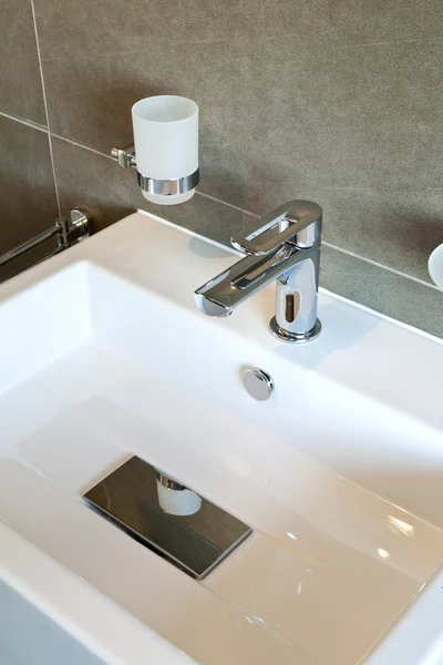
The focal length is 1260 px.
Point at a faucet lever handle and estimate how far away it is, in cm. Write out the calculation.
Location: (281, 228)
Endpoints: (233, 246), (321, 214)
Apparent size = √((321 − 233)² + (246 − 214)²) = 94 px
Physical size ≈ 8.7 cm
Depth = focal length × physical size / apparent size = 1260 × 8.7 / 94 = 116.6 cm
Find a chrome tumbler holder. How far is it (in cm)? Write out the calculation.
Location: (152, 182)
Endpoints: (111, 155), (189, 191)
Apparent size = √((189 − 111)² + (191 − 155)²) = 86 px
Physical size ≈ 8.7 cm
Depth = focal length × physical size / apparent size = 1260 × 8.7 / 86 = 127.5 cm
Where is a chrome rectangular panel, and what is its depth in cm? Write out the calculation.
Location: (162, 527)
Endpoints: (98, 484), (228, 553)
Apparent size = √((228 − 98)² + (553 − 484)²) = 147 px
Physical size ≈ 13.7 cm
Depth = focal length × physical size / apparent size = 1260 × 13.7 / 147 = 117.4 cm
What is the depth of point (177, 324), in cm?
127.4
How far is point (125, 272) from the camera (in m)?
1.317
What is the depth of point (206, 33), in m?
1.220
